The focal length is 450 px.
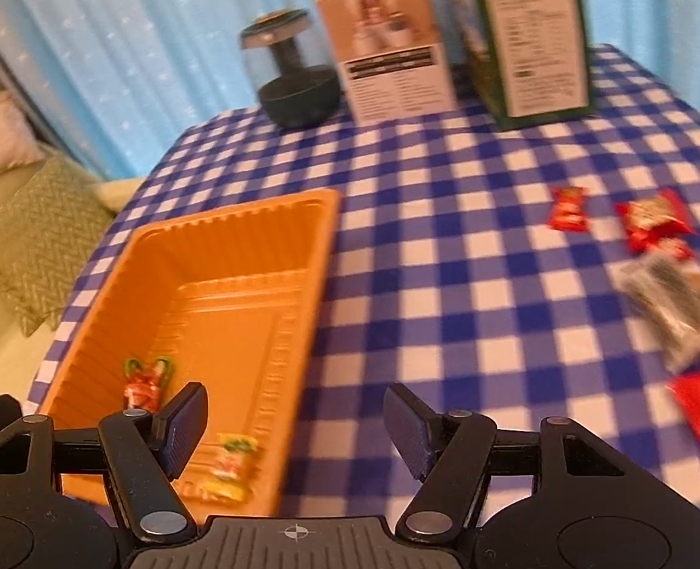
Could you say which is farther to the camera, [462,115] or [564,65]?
[462,115]

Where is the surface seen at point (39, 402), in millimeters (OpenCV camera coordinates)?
(-314, 124, 374)

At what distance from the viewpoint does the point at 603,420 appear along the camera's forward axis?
23.7cm

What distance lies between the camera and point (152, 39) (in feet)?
2.86

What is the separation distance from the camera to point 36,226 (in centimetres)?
100.6

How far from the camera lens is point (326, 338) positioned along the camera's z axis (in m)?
0.34

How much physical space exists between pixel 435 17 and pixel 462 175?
7.89 inches

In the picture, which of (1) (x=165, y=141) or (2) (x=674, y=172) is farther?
(1) (x=165, y=141)

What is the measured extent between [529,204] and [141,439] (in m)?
0.38

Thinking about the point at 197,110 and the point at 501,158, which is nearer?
the point at 501,158

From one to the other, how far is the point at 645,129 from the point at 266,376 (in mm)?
464

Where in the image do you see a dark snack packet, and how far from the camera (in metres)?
(668, 309), 0.243 metres

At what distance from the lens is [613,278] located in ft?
0.99

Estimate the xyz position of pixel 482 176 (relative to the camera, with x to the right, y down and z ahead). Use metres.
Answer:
(0.131, -0.104, 0.423)

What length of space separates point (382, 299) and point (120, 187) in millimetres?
1110

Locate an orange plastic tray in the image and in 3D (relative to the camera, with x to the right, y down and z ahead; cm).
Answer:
(237, 217), at (-9.8, -5.9, 38.6)

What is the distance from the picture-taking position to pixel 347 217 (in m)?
0.44

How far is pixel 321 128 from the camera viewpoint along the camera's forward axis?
0.60m

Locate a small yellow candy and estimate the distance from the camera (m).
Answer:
(231, 465), 0.272 m

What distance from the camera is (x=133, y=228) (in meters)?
0.56
